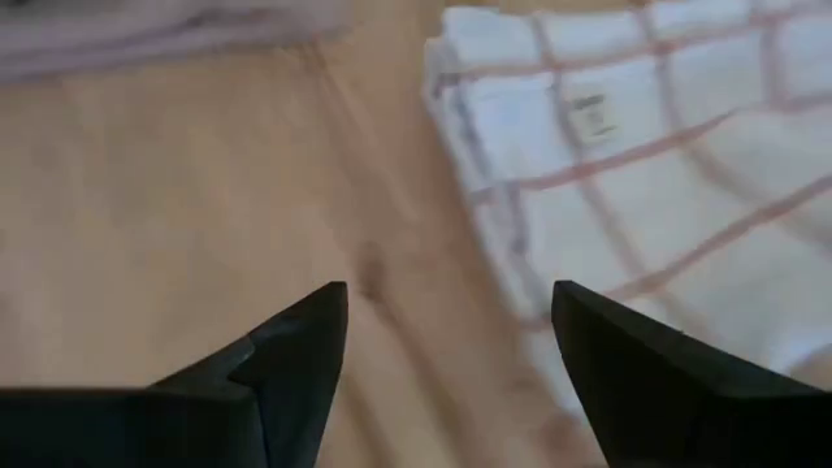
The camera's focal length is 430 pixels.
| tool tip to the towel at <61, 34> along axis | 141 mm |
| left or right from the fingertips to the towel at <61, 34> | left |
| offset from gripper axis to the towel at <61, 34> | left by 191 mm, up by 76 mm |
